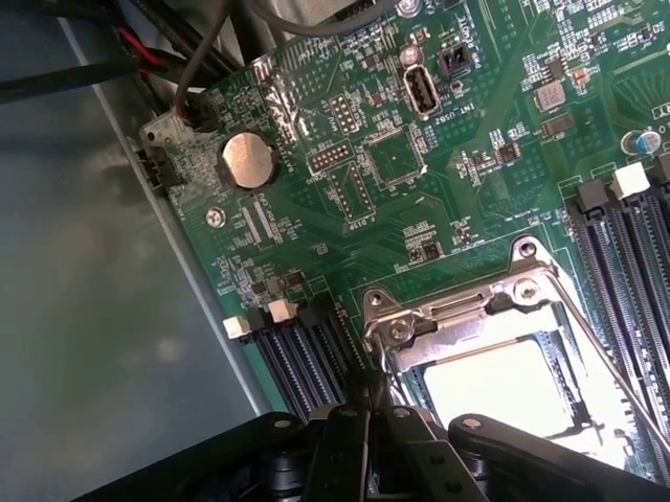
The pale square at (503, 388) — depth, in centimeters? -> 14.8 centimeters
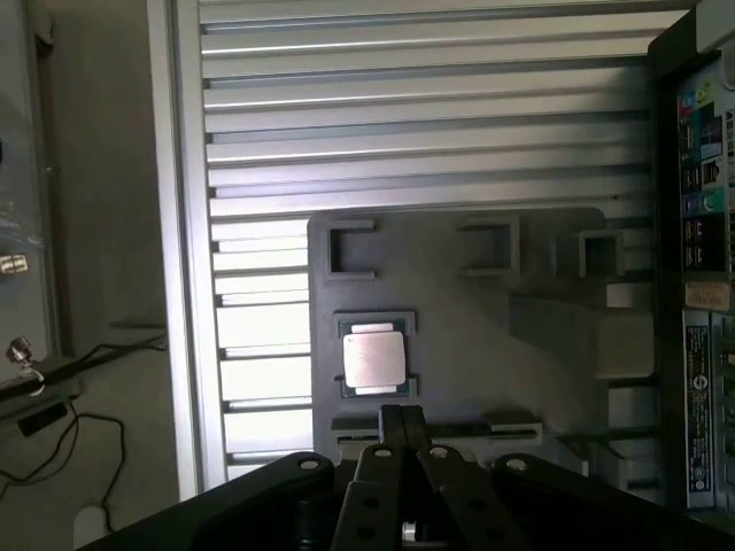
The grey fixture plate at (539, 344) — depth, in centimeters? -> 26.0 centimeters
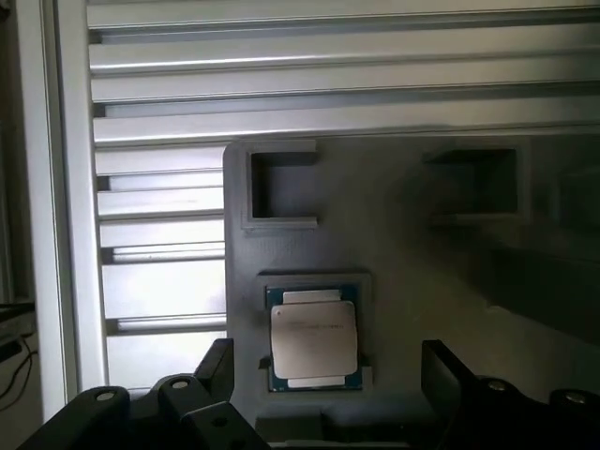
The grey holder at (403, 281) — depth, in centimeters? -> 19.2 centimeters
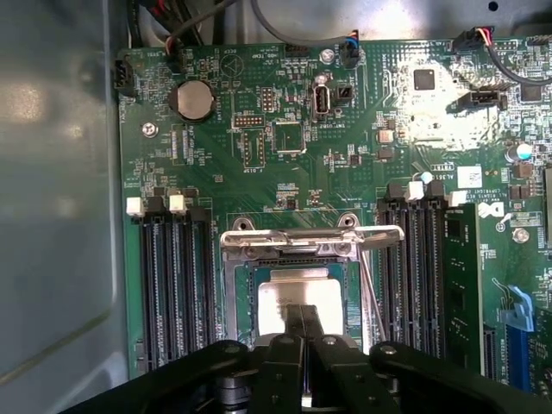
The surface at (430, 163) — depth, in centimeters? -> 18.3 centimeters
